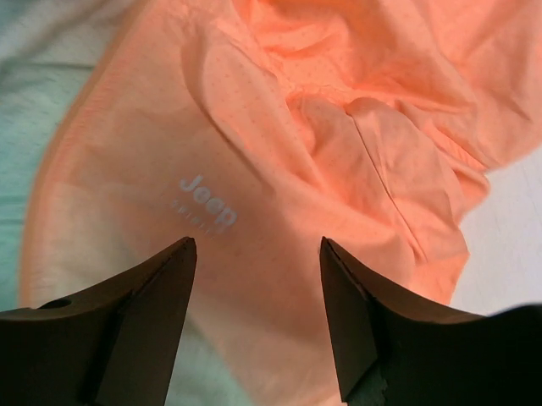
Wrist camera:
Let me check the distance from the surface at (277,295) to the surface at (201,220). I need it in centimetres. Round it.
Approximately 7 cm
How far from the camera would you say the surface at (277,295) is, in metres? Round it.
Approximately 0.21 m
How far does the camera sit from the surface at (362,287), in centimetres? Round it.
Approximately 9 cm
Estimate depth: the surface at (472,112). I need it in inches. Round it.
Approximately 8 in
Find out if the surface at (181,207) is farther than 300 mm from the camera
No
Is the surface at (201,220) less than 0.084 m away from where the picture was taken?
No
